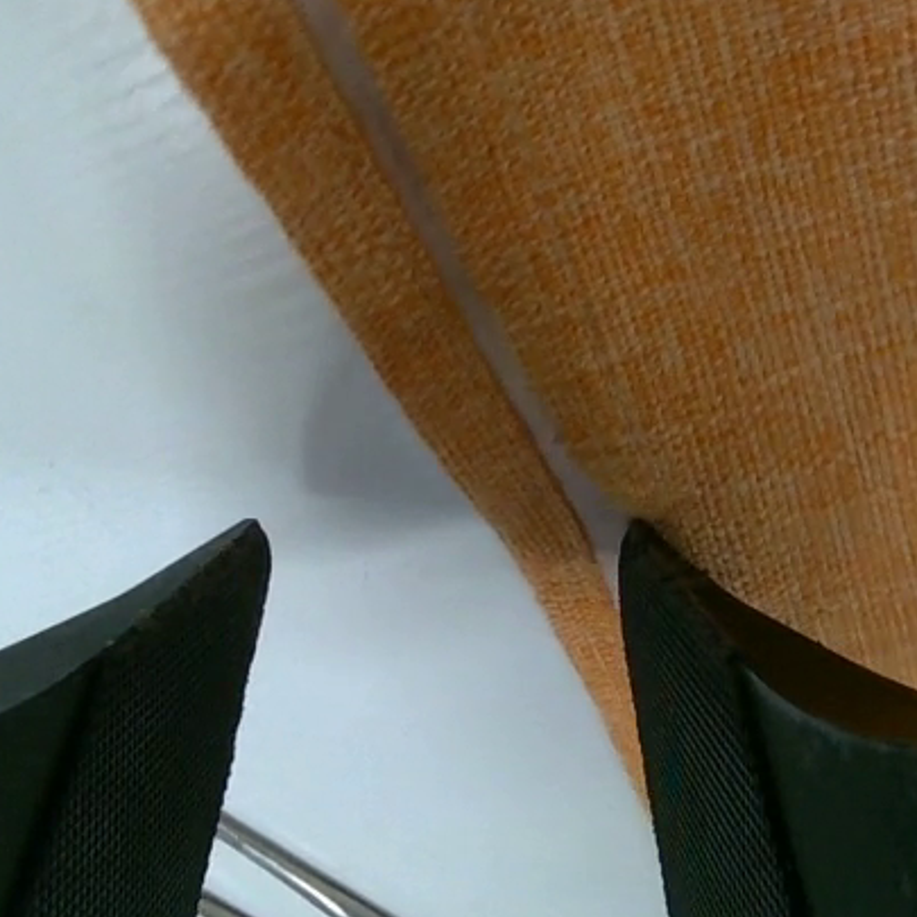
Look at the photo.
I want to know how far the thin steel utensil at <361, 915> is from the camera.
About 0.255 meters
Measure the sideways offset of the thin steel utensil at <361, 915> from the jaws.
0.026 meters left
